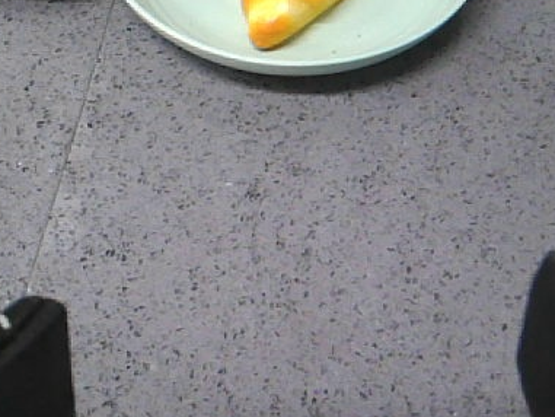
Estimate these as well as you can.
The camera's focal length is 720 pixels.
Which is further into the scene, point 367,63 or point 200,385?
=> The farther one is point 367,63.
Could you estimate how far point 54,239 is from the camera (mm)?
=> Depth: 297 mm.
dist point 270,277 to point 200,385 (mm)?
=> Around 49 mm.
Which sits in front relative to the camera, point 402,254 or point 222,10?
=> Point 402,254 is in front.
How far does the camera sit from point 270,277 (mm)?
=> I'd estimate 290 mm.
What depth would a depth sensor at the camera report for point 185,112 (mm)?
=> That's 330 mm.
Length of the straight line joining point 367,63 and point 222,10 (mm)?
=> Just about 85 mm.
